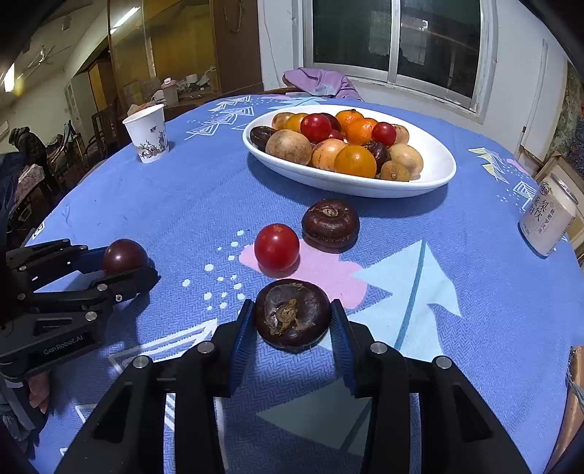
Input: So how far away from us is the red cherry tomato in this picture?
a) 23 cm b) 71 cm c) 41 cm d) 13 cm
Output: d)
Input: Calculate the distance from the red cherry tomato at pixel (x=276, y=247) to the paper cup at pixel (x=149, y=133).
a) 14 cm b) 30 cm
Output: b)
Input: The red cherry tomato — how wide is it in reality, in centimetres? A rough figure will do.
Output: 3 cm
